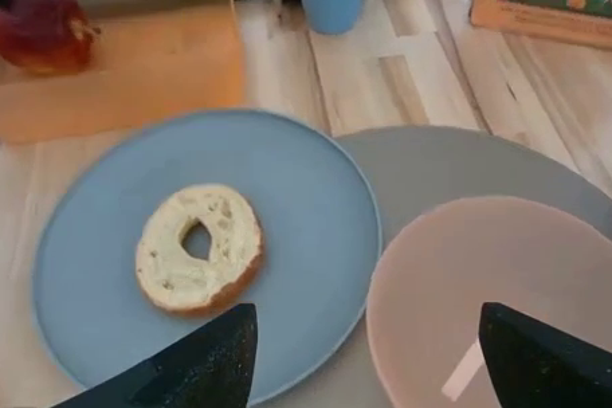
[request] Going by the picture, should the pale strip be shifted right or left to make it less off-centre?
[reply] left
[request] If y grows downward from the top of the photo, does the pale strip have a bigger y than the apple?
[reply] yes
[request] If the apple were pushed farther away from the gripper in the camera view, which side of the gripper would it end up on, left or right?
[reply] left
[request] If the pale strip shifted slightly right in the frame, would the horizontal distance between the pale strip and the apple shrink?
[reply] no
